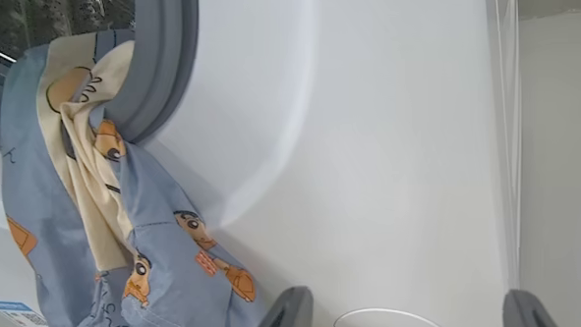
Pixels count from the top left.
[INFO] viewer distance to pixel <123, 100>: 0.316 m
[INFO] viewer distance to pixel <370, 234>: 0.305 m
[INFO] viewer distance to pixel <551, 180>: 0.545 m
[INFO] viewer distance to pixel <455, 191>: 0.258 m
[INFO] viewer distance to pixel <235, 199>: 0.336 m
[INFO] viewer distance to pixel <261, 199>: 0.313 m
